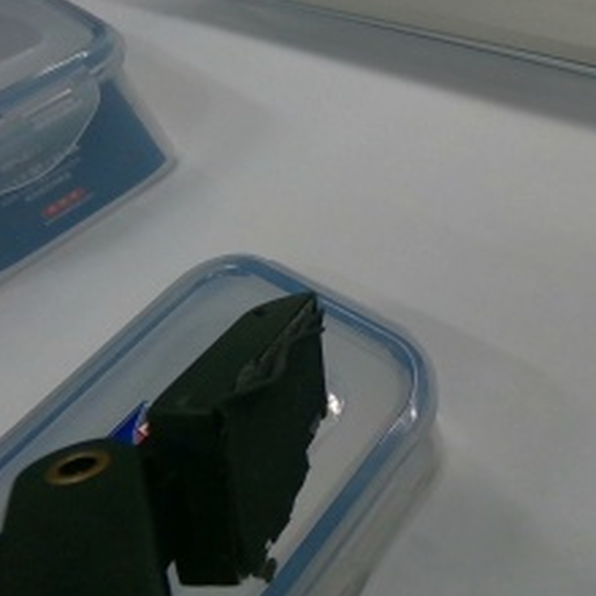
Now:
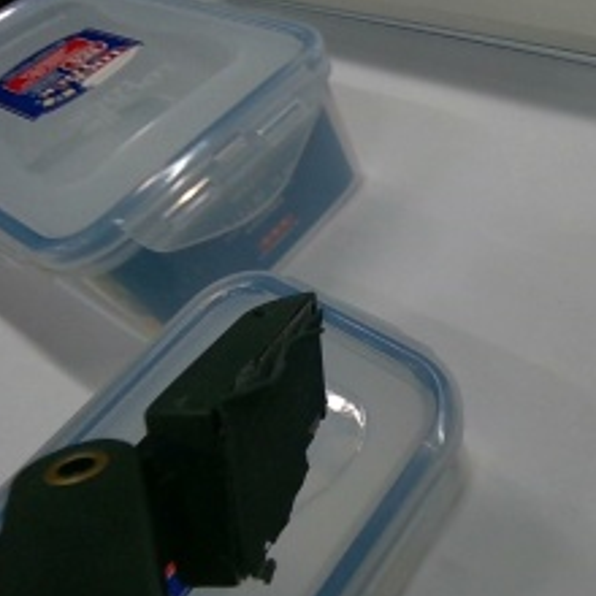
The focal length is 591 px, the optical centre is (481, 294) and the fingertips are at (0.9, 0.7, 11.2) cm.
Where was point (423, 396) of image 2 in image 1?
[399, 375]
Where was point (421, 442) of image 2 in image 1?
[395, 419]
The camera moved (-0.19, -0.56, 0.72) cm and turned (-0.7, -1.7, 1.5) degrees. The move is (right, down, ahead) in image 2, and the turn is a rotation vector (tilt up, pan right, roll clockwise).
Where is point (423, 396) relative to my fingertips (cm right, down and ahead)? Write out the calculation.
In image 1: (399, 375)
Lens distortion: small
With the camera's turn undone = (399, 375) rotated by (0.7, 1.7, -1.5) degrees = (419, 369)
Shift in y = 369 - 396 = -27 px
Pixels from centre = 369 - 294 = 75 px
Depth = (focal length × move down - pixels from centre × move ahead) / shift = (591 × (-0.56) - 75 × 0.72) / (-27) = (-330.96 - 54) / (-27) = -384.96 / (-27) = 14.3 cm
Right of the camera = (x - centre x) × depth / focal length = (423 - 481) × 14.3 / 591 = -1.4 cm
Down from the camera = (y - centre y) × depth / focal length = (396 - 294) × 14.3 / 591 = 2.5 cm
Offset = (right, down, depth) - fingertips = (-1.4, 2.5, 14.3) - (0.9, 0.7, 11.2) = (-2.3, 1.8, 3.1) cm
If I closed now, would that point be between the fingertips? no
